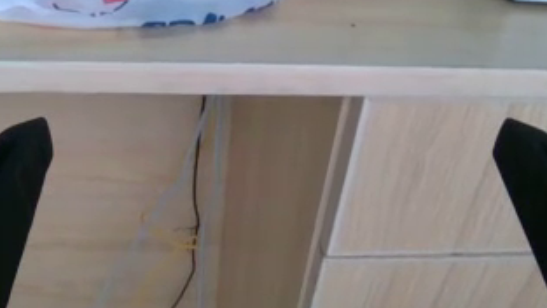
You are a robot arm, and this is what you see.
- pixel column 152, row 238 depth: 98.2 cm
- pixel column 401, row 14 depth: 36.6 cm
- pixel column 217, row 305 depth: 93.6 cm
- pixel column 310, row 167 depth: 41.0 cm
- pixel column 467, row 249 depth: 43.4 cm
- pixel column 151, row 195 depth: 92.4 cm
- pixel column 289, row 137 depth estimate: 46.4 cm
